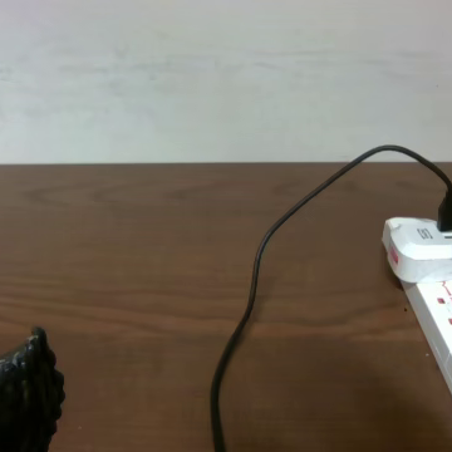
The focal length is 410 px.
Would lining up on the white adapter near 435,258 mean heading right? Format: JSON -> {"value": true}
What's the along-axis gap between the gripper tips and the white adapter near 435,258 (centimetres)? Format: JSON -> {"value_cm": 20.7}
